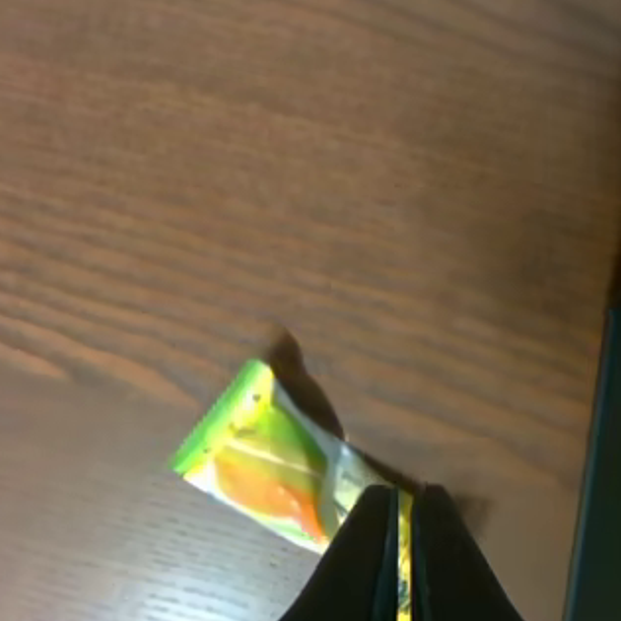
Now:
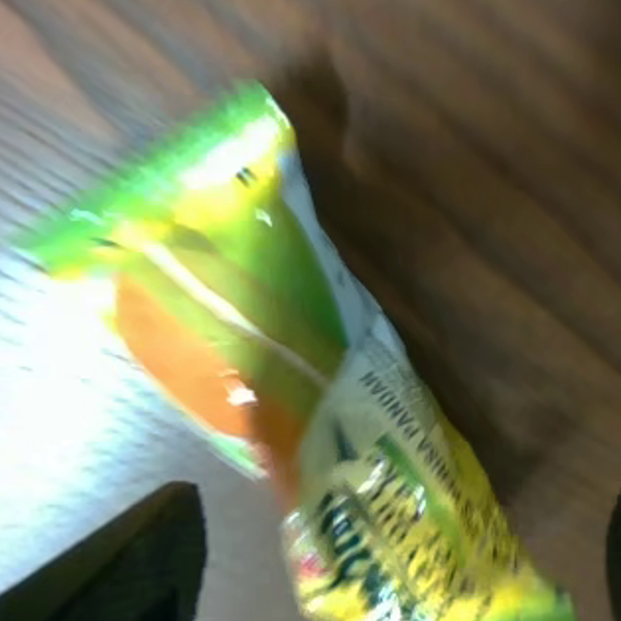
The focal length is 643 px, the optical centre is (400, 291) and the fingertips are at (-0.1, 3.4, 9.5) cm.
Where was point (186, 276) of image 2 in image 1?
[245, 448]
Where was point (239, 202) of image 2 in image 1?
[258, 408]
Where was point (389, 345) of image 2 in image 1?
[349, 455]
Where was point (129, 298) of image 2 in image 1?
[222, 468]
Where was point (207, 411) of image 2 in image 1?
[271, 507]
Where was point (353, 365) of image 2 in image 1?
[335, 469]
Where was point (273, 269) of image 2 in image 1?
[274, 428]
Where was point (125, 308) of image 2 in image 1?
[221, 475]
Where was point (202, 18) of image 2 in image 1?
[225, 342]
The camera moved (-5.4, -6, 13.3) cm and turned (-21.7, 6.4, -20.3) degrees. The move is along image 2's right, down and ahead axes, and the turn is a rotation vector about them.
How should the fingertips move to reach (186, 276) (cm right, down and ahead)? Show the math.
Match in image 1: (245, 448)
Lens distortion: small
With the camera's turn undone = (245, 448) rotated by (21.7, -6.4, 20.3) degrees = (165, 128)
Shift in y = 128 − 276 = -148 px
Pixels from centre = 128 − 291 = -163 px
Depth = (focal length × move down − pixels from centre × move ahead) ÷ shift = (643 × (-6) − (-163) × 13.3) ÷ (-148) = (-3858 − (-2167.9)) ÷ (-148) = -1690.1 ÷ (-148) = 11.4 cm
Right of the camera = (x − centre x) × depth ÷ focal length = (186 − 400) × 11.4 ÷ 643 = -3.8 cm
Down from the camera = (y − centre y) × depth ÷ focal length = (276 − 291) × 11.4 ÷ 643 = -0.3 cm
Offset = (right, down, depth) − fingertips = (-3.8, -0.3, 11.4) − (-0.1, 3.4, 9.5) = (-3.7, -3.7, 1.9) cm
Between the fingers? no
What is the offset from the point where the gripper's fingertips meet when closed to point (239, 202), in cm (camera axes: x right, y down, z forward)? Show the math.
Match in image 1: (258, 408)
Lens distortion: small
With the camera's turn undone = (258, 408) rotated by (21.7, -6.4, 20.3) degrees = (188, 93)
Shift in y = 93 − 202 = -109 px
Pixels from centre = 93 − 291 = -198 px
Depth = (focal length × move down − pixels from centre × move ahead) ÷ shift = (643 × (-6) − (-198) × 13.3) ÷ (-109) = (-3858 − (-2633.4)) ÷ (-109) = -1224.6 ÷ (-109) = 11.2 cm
Right of the camera = (x − centre x) × depth ÷ focal length = (239 − 400) × 11.2 ÷ 643 = -2.8 cm
Down from the camera = (y − centre y) × depth ÷ focal length = (202 − 291) × 11.2 ÷ 643 = -1.6 cm
Offset = (right, down, depth) − fingertips = (-2.8, -1.6, 11.2) − (-0.1, 3.4, 9.5) = (-2.7, -5.0, 1.7) cm
Between the fingers? no
